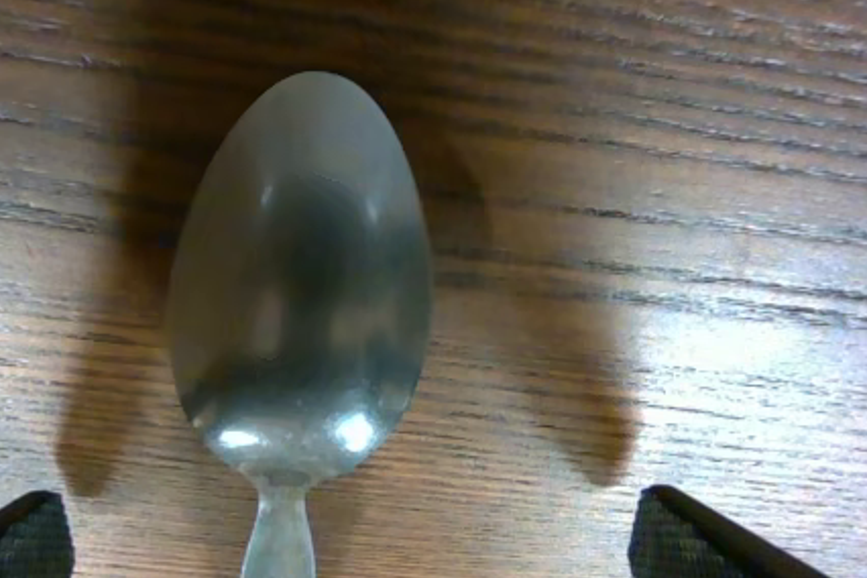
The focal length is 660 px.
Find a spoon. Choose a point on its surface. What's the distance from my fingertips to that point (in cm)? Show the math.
Where the fingertips would meet: pixel (350, 524), depth ≈ 9.5 cm
Spoon: pixel (302, 265), depth ≈ 6.9 cm
Ahead = object depth - fingertip depth = 6.9 - 9.5 = -2.6 cm
Right of the fingertips ≈ -0.5 cm
Down from the fingertips ≈ -3.6 cm
Total distance = √(ahead² + right² + down²) = √((-2.6)² + (-0.5)² + (-3.6)²) = 4.5 cm
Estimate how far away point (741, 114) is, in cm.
7.2
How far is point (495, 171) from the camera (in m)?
0.075
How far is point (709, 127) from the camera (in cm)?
7.3
